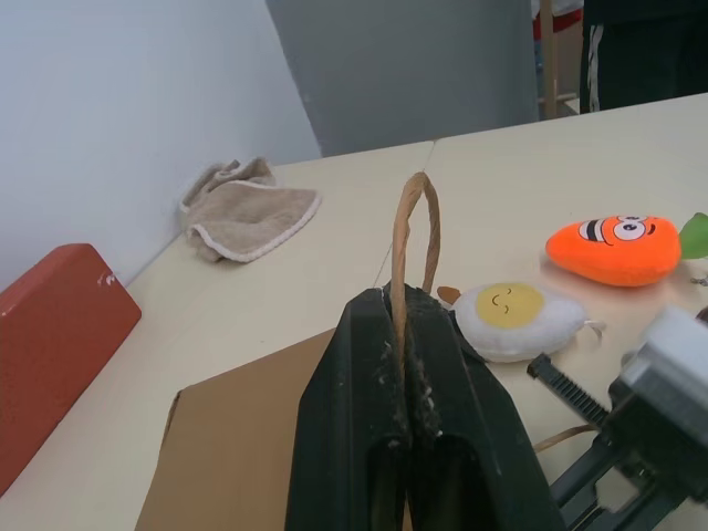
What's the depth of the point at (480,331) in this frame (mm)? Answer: 310 millimeters.
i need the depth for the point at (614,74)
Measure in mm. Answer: 835 millimeters.
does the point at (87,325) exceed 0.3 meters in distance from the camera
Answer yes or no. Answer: Yes.
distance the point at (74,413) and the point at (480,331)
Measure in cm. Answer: 41.1 centimeters.
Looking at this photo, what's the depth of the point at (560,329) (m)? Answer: 0.293 meters.
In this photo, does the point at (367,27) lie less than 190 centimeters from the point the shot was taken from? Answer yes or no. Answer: Yes.
